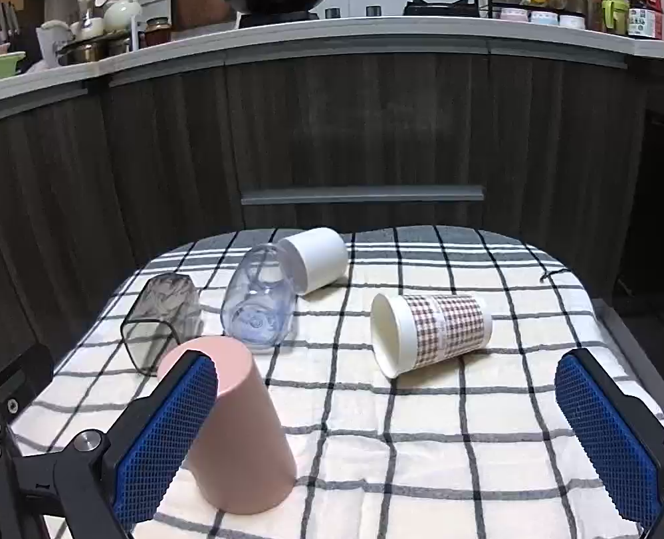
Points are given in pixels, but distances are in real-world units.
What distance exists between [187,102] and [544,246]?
38.15 inches

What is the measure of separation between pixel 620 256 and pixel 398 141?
687 millimetres

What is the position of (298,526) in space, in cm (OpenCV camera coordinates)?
(-2.7, 16.7, 22.8)

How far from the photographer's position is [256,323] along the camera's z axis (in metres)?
0.375

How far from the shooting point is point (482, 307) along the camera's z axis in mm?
344

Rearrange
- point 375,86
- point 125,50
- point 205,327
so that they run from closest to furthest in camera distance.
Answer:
point 205,327 → point 375,86 → point 125,50

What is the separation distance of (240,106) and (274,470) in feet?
2.742

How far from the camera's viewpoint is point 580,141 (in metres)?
0.803

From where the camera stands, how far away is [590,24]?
0.853m

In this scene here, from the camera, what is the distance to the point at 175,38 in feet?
4.257

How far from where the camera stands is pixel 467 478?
247 millimetres

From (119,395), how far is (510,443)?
1.119 feet

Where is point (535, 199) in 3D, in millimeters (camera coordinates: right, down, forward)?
(492, -168, 897)

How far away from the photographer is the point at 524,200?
2.965ft

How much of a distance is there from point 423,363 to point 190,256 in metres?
0.399

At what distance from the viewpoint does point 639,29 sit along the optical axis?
66.4cm

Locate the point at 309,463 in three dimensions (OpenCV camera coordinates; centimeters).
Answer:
(-2.0, 14.0, 27.4)

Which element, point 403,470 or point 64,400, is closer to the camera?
point 403,470

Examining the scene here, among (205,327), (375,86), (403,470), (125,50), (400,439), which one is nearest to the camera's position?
(403,470)

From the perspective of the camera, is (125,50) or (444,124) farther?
(125,50)

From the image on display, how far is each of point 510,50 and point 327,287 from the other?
0.673 m

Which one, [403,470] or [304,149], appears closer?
[403,470]

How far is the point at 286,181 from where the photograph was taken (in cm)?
96.4
